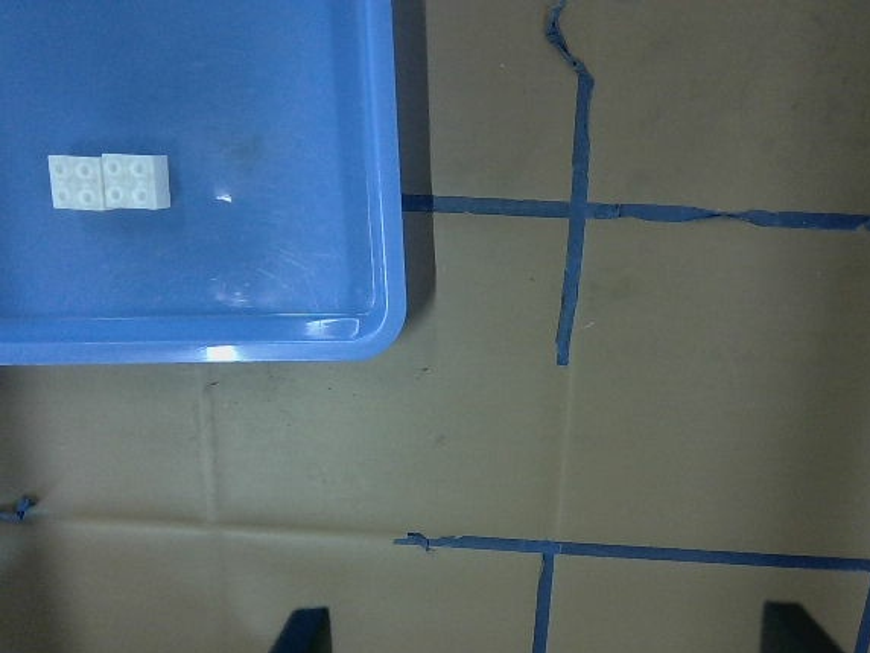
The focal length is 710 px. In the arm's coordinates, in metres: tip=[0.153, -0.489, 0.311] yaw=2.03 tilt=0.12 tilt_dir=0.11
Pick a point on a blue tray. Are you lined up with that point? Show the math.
Blue tray: at (271, 259)
Going straight down, the gripper lands at: (527, 344)
Gap right in the picture ~ -0.168 m
Gap up in the picture ~ 0.060 m
Picture right, in the arm's axes = (cos(yaw), sin(yaw)) = (cos(2.03), sin(2.03)) = (-0.443, 0.896)
Picture up, in the arm's axes = (-sin(yaw), cos(yaw)) = (-0.896, -0.443)
Move = gap right * picture right + gap up * picture up = -0.168 * (-0.443, 0.896) + 0.060 * (-0.896, -0.443) = (0.021, -0.177) m
Goal = tip + move = (0.153, -0.489) + (0.021, -0.177) = (0.174, -0.666) m
Distance to move = sqrt(0.021**2 + (-0.177)**2) = 0.178 m
Lined up (within 0.02 m)? 0.178 >= 0.02, so no
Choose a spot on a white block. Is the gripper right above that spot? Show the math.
White block: at (76, 175)
Going straight down, the gripper lands at: (527, 344)
Gap right in the picture ~ -0.276 m
Gap up in the picture ~ 0.115 m
Picture right, in the arm's axes = (cos(yaw), sin(yaw)) = (cos(2.03), sin(2.03)) = (-0.443, 0.896)
Picture up, in the arm's axes = (-sin(yaw), cos(yaw)) = (-0.896, -0.443)
Move = gap right * picture right + gap up * picture up = -0.276 * (-0.443, 0.896) + 0.115 * (-0.896, -0.443) = (0.019, -0.298) m
Goal = tip + move = (0.153, -0.489) + (0.019, -0.298) = (0.172, -0.787) m
Distance to move = sqrt(0.019**2 + (-0.298)**2) = 0.299 m
Lined up (within 0.02 m)? 0.299 >= 0.02, so no
